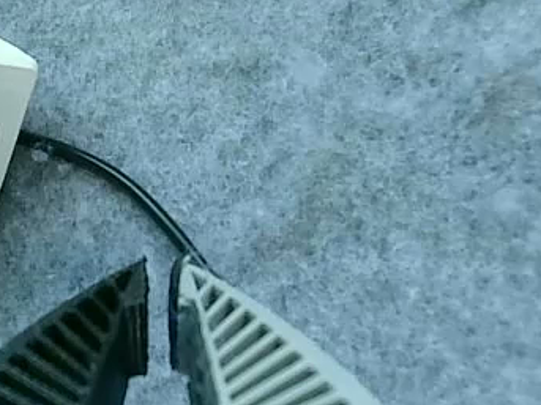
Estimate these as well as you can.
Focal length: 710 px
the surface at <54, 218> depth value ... 0.16 m
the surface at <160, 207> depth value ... 0.15 m
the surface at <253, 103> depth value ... 0.15 m
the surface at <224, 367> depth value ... 0.10 m
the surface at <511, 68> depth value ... 0.14 m
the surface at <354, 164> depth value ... 0.14 m
